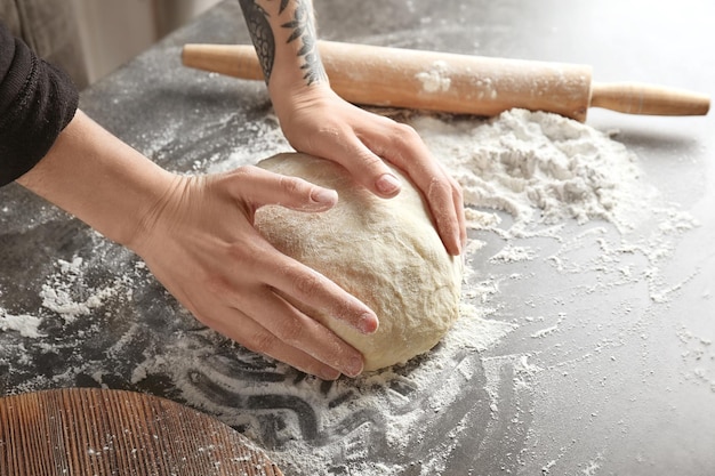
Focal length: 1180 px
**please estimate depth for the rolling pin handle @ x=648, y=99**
88.1 centimetres

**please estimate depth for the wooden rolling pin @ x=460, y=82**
87.4 centimetres

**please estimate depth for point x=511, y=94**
87.1 centimetres

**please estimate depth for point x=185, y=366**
71.3 centimetres

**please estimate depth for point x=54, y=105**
68.1 centimetres

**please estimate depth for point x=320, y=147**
74.3 centimetres

